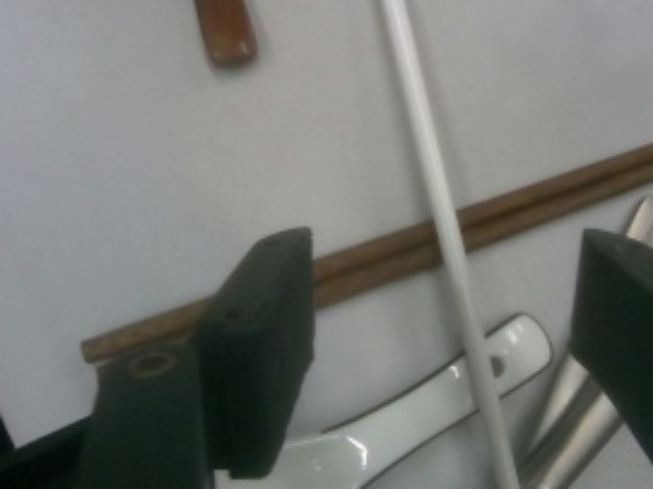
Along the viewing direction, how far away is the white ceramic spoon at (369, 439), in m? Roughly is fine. 0.15 m.
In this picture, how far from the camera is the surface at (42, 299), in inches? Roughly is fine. 7 in.
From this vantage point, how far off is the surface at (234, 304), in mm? 79 mm.
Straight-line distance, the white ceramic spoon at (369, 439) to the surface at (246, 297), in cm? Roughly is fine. 9 cm.
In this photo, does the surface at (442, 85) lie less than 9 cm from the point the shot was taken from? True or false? False.
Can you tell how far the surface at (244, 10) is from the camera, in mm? 170 mm.
